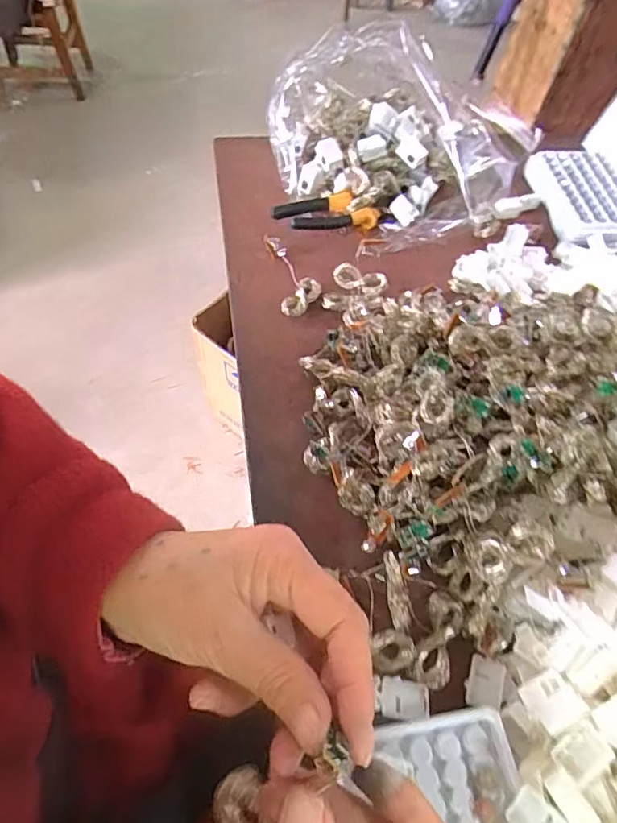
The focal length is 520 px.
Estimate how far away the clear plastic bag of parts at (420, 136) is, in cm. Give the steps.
Endpoints: (268, 135), (540, 135)
Real size: about 26.3 cm
Size in the image = 540 - 268 = 272 px
Distance = focal length * real size / size in the image = 520 * 26.3 / 272 = 50.3 cm
